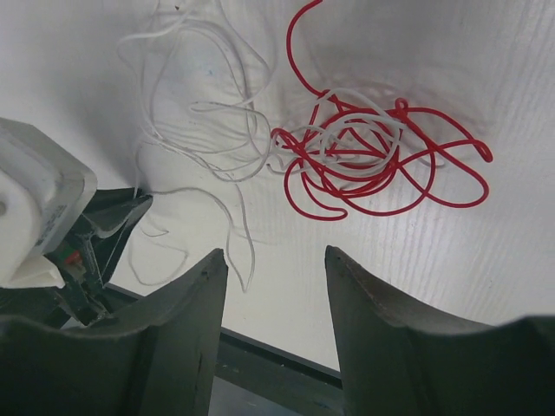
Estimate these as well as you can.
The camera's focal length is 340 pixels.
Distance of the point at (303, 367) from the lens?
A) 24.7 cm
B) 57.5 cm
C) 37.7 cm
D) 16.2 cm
C) 37.7 cm

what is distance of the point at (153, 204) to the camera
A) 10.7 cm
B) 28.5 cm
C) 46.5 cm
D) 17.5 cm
B) 28.5 cm

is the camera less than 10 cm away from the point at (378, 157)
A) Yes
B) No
B) No

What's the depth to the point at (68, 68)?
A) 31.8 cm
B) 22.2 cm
B) 22.2 cm

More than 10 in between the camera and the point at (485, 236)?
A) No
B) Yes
A) No

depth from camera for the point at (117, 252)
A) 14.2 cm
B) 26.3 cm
B) 26.3 cm

